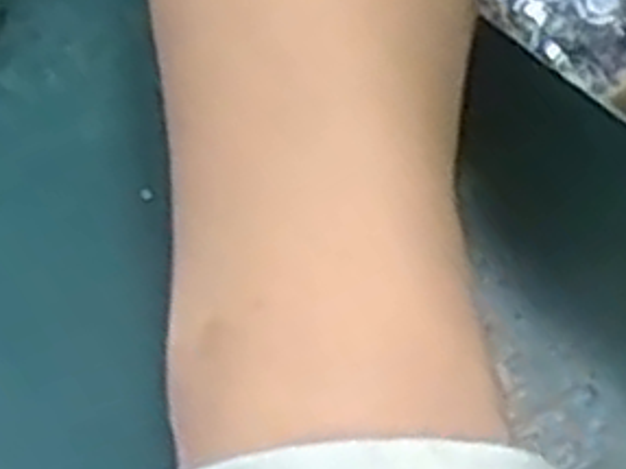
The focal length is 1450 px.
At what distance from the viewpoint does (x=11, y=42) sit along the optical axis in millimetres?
335

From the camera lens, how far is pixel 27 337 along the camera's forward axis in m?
0.305

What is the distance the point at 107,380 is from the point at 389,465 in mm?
119

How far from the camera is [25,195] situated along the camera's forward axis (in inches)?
12.33

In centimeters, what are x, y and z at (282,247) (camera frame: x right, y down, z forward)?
(-0.5, 0.2, 23.2)

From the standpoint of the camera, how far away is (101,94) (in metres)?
0.327

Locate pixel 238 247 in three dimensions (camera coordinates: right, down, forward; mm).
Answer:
(-12, 2, 236)

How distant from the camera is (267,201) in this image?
9.34 inches

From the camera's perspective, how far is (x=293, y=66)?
0.248m

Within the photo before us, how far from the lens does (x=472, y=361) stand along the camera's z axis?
0.220 meters

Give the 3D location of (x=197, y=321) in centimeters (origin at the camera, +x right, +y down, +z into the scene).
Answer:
(-1.9, 1.4, 23.5)

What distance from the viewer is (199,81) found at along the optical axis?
0.267 meters

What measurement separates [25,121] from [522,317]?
118 mm

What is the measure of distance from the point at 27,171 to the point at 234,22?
7.7 centimetres

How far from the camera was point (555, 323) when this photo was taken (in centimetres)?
29.6

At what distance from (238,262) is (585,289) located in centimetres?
9.6

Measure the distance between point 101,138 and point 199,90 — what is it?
6.0 centimetres
